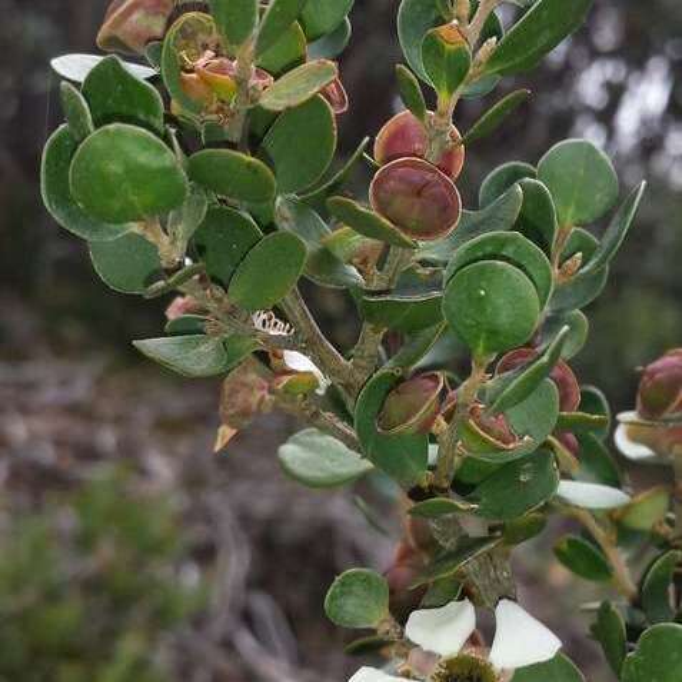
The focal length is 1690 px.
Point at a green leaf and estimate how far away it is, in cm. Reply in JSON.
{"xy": [196, 353], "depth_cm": 21.0}
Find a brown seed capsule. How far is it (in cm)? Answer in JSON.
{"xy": [416, 199], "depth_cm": 20.2}
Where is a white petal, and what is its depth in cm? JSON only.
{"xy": [592, 495], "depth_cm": 24.0}
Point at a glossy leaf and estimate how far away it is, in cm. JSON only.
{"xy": [126, 175], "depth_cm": 19.2}
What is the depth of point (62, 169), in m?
0.202
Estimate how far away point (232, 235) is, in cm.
21.0
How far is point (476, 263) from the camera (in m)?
0.193
